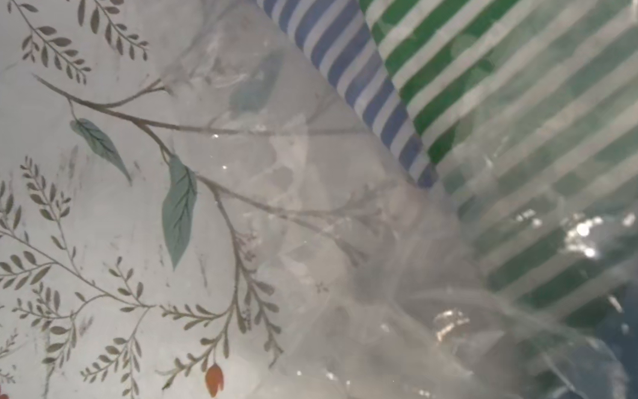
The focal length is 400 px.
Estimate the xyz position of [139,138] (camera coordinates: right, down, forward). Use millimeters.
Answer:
(-69, -22, 191)

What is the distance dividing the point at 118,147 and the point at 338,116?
9.8 centimetres

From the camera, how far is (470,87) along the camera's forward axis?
10.4cm

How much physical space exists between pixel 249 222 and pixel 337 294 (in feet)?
0.141

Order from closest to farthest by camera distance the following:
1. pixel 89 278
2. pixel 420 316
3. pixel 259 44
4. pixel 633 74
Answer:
pixel 633 74 < pixel 420 316 < pixel 259 44 < pixel 89 278

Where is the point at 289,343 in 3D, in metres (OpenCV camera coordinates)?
(-0.009, 0.048, 0.147)

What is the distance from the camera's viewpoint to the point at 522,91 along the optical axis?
0.096 metres

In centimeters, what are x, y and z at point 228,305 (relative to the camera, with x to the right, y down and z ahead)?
(-3.2, 3.7, 16.1)

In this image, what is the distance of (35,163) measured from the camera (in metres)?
0.216

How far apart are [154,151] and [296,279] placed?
80mm

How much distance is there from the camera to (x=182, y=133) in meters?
0.181

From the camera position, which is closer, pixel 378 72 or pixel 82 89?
pixel 378 72

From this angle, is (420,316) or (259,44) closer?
(420,316)

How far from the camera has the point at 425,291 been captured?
12.7 cm

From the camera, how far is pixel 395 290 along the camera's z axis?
132mm

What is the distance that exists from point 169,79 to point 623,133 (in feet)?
0.552

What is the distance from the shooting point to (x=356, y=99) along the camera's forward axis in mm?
139

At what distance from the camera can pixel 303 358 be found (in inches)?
5.67

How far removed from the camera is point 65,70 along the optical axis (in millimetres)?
215

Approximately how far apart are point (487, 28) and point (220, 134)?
4.25 inches

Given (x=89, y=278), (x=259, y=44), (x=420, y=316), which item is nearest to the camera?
(x=420, y=316)

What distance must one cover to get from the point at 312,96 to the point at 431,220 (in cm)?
6.2

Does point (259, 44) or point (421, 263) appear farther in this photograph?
point (259, 44)
